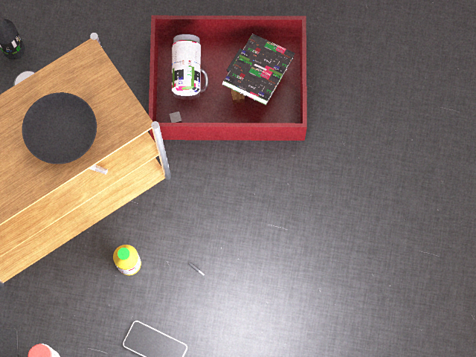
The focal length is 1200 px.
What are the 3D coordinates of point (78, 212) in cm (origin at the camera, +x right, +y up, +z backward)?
(-41.0, -8.7, -308.8)

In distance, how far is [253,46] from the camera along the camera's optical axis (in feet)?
10.15

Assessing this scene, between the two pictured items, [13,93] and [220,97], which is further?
[220,97]

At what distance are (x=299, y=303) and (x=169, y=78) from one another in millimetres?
688

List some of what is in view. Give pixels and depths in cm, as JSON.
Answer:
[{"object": "bottle", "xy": [126, 259], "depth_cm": 293.9}, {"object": "block", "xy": [237, 97], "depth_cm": 313.6}]

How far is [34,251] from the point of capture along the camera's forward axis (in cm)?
306.3

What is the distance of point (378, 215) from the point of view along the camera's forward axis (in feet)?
10.14

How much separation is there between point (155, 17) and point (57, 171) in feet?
2.06

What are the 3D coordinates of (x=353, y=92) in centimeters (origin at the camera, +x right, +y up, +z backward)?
(30.6, 22.7, -317.3)

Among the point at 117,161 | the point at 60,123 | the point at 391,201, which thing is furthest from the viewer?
the point at 391,201

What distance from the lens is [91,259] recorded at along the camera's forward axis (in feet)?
10.05

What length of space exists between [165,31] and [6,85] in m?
0.45

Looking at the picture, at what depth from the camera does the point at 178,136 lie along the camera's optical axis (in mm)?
3112

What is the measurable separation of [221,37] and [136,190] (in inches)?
18.74

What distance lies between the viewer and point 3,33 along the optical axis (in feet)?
9.99

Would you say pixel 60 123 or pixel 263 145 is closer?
pixel 60 123

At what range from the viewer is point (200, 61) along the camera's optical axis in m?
3.07

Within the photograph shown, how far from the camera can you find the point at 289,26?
10.309ft
